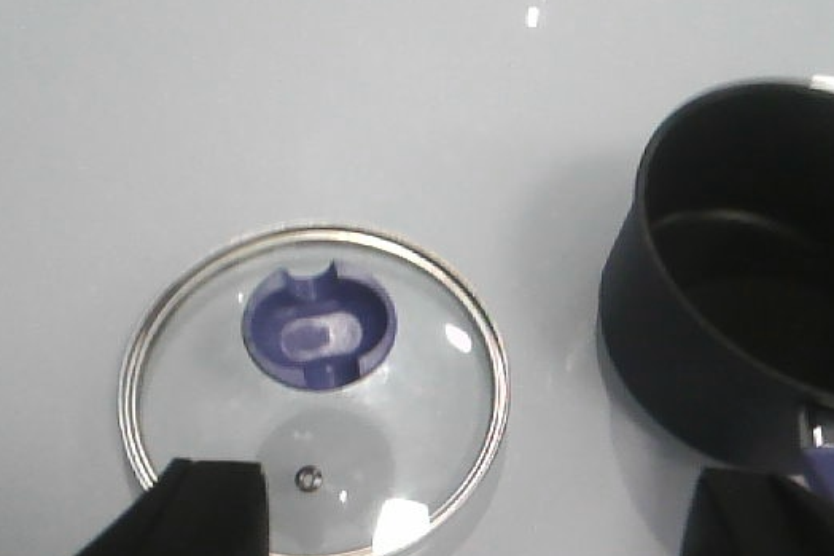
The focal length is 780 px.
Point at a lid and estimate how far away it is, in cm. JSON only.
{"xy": [325, 356], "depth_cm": 31.4}
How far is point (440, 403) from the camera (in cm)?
36.9
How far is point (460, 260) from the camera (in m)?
0.414
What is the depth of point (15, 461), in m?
0.330
